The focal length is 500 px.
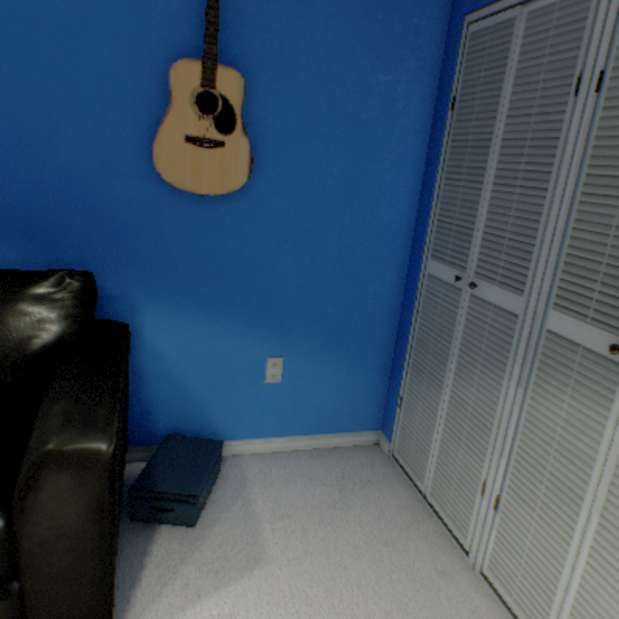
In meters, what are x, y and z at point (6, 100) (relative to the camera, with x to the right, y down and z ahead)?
(-1.04, -0.73, 1.85)

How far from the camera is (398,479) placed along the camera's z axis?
2402 millimetres

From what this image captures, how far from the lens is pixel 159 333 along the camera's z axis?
2.23 metres

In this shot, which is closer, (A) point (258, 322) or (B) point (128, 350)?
(B) point (128, 350)

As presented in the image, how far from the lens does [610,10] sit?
1.34 m

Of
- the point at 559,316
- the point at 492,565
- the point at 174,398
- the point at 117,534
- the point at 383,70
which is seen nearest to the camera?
the point at 559,316

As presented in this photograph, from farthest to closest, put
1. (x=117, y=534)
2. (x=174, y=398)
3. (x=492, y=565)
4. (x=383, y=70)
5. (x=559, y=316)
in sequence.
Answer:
(x=174, y=398) → (x=383, y=70) → (x=492, y=565) → (x=117, y=534) → (x=559, y=316)

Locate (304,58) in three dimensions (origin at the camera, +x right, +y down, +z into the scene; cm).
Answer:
(-1, -102, 205)

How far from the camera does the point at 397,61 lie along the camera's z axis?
215 centimetres

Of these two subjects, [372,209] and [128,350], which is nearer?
[128,350]

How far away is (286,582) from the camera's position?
5.76ft

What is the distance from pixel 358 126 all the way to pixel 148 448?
1.74 meters

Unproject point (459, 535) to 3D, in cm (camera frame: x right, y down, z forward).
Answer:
(61, 92, 197)

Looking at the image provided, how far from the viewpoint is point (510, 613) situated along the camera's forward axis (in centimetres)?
166

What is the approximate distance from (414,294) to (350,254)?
14.4 inches

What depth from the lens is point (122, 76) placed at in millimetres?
1913

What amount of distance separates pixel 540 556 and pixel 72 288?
1.80 metres

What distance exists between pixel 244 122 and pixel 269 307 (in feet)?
2.62

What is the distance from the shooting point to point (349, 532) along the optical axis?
202 centimetres

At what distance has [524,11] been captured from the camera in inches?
66.4

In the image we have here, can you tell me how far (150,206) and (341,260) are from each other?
2.80 ft

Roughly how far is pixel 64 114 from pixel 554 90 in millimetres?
1708

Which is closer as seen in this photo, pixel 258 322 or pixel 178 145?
pixel 178 145
